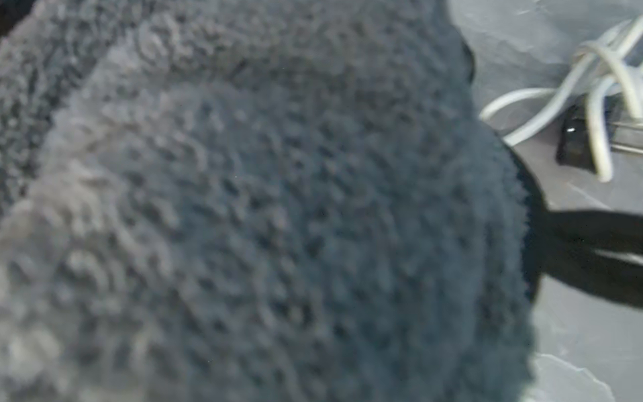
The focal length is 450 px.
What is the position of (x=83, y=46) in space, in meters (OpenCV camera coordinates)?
(-0.030, -0.018, 0.050)

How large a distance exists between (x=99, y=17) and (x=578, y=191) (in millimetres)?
364

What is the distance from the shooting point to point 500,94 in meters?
0.372

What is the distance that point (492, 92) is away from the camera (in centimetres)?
37.3

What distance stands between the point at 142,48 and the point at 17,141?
2.0 centimetres

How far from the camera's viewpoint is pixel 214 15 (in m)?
0.054

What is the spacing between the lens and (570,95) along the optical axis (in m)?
0.369

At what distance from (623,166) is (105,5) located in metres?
0.380

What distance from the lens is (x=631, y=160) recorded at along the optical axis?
0.365 meters

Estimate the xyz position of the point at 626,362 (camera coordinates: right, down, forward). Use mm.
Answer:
(170, 85, 342)

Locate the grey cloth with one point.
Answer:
(185,198)

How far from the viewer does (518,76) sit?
37.5 cm

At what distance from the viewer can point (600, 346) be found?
0.344m

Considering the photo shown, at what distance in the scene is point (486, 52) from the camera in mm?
378
